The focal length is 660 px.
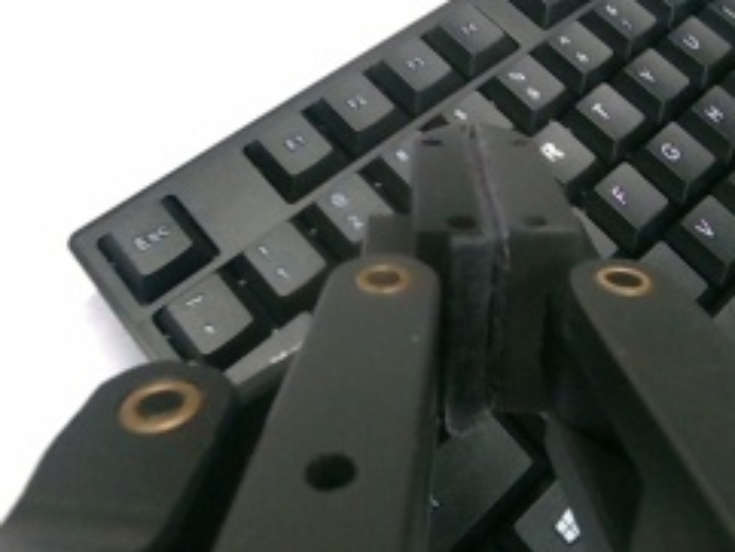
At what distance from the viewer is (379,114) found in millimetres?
156

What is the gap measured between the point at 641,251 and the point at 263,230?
0.09m

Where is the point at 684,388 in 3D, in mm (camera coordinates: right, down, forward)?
(30, 11, 61)

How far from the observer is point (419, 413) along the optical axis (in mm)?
61

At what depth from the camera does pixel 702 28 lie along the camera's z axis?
169 millimetres

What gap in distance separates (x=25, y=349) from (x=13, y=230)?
0.103ft

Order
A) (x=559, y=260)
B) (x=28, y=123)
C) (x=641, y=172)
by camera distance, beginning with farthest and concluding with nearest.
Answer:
(x=28, y=123) > (x=641, y=172) > (x=559, y=260)

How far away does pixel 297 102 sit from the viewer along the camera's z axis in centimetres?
16.1

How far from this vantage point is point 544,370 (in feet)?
0.29

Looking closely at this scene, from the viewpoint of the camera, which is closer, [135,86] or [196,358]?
[196,358]

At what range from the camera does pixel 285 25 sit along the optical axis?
7.69 inches

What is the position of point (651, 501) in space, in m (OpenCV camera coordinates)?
(0.026, 0.021, 0.060)

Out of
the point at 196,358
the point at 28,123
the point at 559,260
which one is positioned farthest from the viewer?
the point at 28,123

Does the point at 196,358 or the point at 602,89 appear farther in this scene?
the point at 602,89

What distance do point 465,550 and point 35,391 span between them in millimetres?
98

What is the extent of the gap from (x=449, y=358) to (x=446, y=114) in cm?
8.4

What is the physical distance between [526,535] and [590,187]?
0.08m

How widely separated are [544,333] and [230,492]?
44 millimetres

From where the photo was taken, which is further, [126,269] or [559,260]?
[126,269]

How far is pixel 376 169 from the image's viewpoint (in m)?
0.15

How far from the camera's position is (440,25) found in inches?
6.61

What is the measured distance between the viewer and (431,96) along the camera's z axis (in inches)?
6.35

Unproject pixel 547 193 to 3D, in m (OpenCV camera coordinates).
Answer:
(0.025, -0.011, 0.089)
